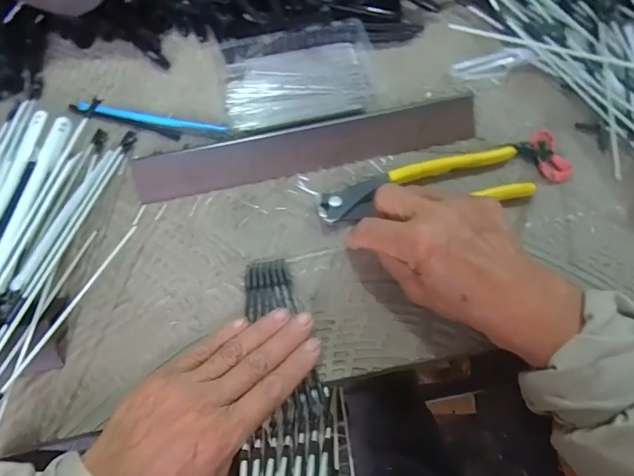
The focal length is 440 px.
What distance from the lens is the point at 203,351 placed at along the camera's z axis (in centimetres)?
28.1

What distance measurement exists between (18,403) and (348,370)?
8.61 inches

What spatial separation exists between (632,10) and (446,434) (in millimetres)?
909

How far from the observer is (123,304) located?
31.1cm

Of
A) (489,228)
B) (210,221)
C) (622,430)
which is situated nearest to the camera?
(622,430)

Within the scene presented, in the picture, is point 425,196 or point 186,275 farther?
point 186,275

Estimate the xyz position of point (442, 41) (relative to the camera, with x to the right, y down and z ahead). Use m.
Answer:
(0.124, -0.195, 0.442)

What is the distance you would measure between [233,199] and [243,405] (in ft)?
0.537

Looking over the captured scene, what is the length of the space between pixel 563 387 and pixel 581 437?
2.8 cm

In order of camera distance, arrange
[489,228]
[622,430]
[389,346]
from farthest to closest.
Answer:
[389,346], [489,228], [622,430]

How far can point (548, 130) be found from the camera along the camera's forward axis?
37.5 cm

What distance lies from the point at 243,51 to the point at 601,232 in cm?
35.0

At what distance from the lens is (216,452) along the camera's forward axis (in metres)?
0.245

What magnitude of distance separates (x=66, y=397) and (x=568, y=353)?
302 millimetres

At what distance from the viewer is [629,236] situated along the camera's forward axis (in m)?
0.337

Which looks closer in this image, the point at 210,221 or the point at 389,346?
the point at 389,346

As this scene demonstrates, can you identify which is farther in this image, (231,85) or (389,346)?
(231,85)

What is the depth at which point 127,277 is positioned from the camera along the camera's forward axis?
0.322 m

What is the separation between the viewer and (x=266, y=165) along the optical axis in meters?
0.357

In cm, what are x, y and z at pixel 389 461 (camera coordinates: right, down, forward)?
(8.2, 25.4, 50.5)

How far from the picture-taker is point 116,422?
0.846 ft

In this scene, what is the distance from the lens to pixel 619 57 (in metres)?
0.385

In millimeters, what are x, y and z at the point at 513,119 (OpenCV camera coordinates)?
(172, -105, 395)
